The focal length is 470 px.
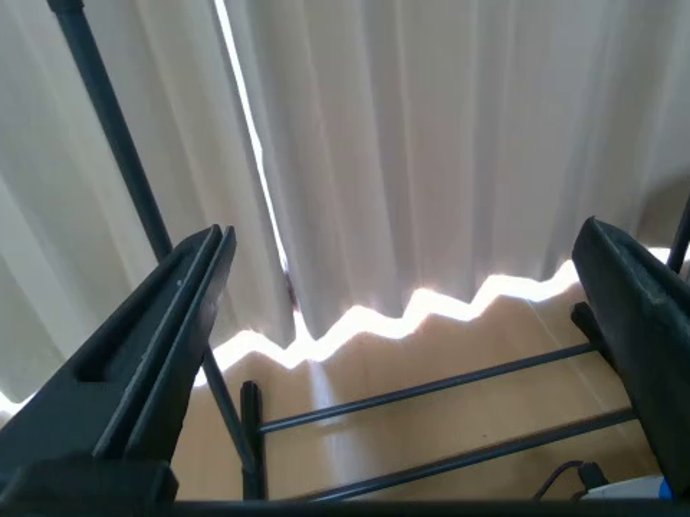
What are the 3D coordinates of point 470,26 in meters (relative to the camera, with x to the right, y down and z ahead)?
(0.208, -0.384, 0.774)

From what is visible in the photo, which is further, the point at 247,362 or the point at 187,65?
the point at 247,362

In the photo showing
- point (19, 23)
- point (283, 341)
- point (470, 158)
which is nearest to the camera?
point (19, 23)

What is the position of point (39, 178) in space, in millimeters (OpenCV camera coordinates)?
(-522, -137, 837)

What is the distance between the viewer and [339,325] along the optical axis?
1.146m

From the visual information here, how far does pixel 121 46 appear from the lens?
0.744 meters

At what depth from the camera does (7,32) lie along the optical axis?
702mm

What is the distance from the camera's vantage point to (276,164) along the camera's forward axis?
86.6 centimetres

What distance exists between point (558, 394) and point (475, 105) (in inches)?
23.40

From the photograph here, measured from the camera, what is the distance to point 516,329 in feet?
3.585

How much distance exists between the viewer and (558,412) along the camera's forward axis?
0.909 m

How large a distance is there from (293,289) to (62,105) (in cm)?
53.2

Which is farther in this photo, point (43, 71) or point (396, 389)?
point (396, 389)

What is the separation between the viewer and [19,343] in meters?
1.073

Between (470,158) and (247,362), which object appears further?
(247,362)

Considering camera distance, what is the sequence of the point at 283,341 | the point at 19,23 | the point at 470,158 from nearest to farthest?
the point at 19,23
the point at 470,158
the point at 283,341

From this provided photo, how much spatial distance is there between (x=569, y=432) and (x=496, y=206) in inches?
18.94

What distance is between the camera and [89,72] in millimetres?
454

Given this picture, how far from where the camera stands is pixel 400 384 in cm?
102.0

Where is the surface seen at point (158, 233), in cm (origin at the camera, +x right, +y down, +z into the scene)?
(-21.7, -3.0, 56.7)

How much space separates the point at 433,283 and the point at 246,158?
21.24 inches

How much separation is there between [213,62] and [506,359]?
81.8 centimetres

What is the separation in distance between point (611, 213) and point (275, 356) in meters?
0.860
